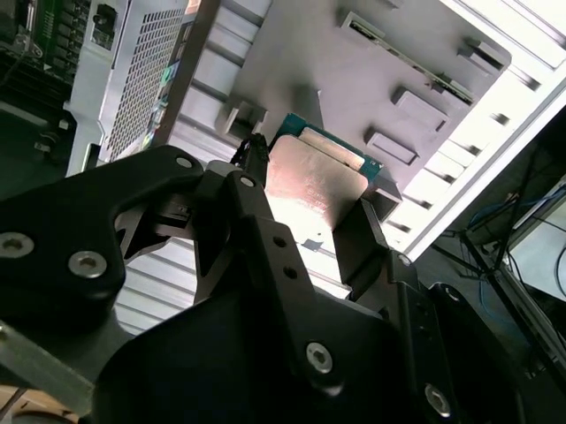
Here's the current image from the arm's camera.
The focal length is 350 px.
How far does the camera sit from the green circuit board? Around 302 mm
